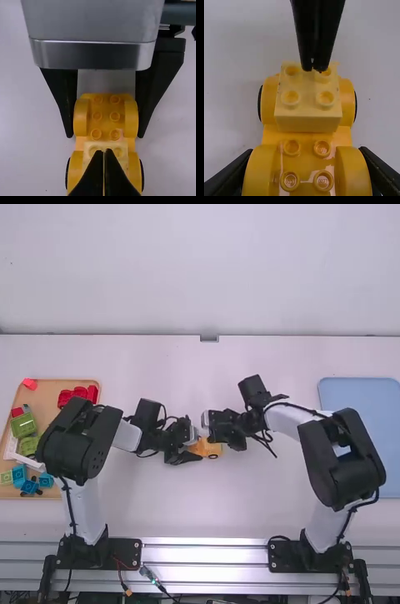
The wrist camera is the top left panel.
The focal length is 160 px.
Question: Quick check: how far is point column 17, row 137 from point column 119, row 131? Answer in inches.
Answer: 4.1 inches

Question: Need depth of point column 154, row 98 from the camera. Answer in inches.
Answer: 4.8 inches

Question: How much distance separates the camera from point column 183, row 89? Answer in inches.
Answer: 6.7 inches

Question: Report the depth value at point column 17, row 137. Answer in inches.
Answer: 6.5 inches

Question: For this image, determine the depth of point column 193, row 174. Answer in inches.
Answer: 5.5 inches

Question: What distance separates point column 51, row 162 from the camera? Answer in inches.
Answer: 6.0 inches

